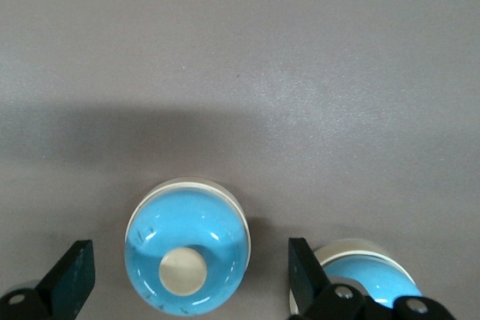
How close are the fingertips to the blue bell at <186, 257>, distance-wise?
0.029 m
